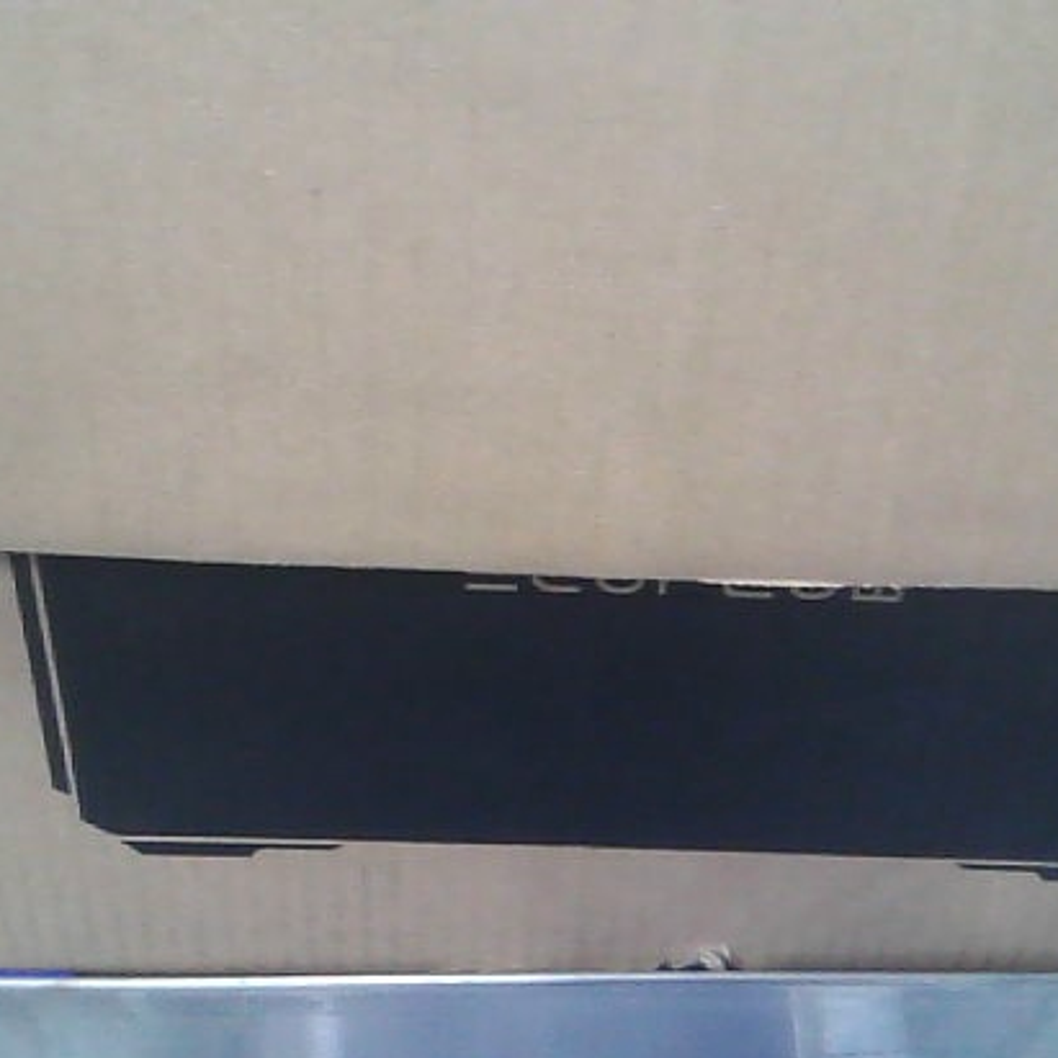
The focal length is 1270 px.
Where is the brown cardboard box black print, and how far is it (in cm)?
(312, 572), 24.0 cm
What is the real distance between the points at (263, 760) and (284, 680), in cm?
2.0
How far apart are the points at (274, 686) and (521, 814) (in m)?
0.06
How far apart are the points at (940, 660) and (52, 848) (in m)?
0.19
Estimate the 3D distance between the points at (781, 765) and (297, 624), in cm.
10.3
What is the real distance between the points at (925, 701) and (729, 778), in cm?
4.2
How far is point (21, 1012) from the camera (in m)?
0.30
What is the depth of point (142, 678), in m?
0.25
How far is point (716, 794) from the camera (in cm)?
26.7
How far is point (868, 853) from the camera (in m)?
0.28
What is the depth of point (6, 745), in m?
0.26
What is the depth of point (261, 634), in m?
0.25
